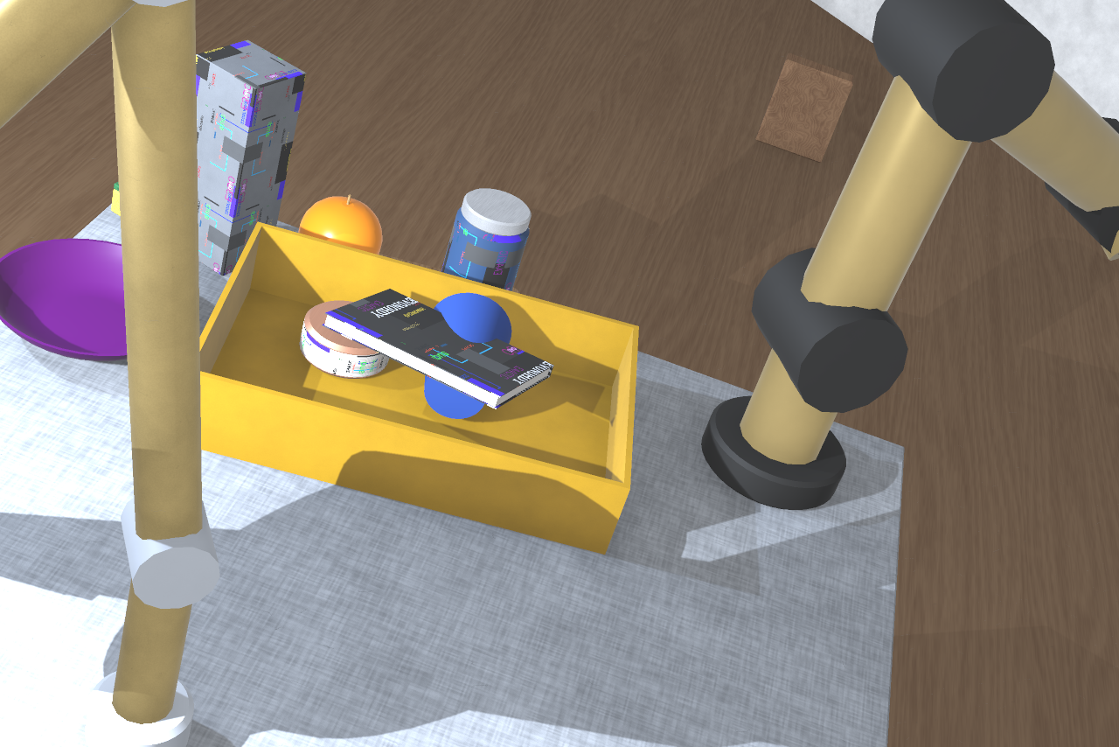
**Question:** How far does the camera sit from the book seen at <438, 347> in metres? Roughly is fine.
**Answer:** The depth is 1.4 m.

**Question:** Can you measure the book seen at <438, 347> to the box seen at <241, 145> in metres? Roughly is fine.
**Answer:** Just about 0.3 m.

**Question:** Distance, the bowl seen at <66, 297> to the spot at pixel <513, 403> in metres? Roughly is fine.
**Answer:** My estimate is 0.4 m.

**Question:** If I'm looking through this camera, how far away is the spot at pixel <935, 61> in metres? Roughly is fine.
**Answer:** Estimated at 1.2 m.

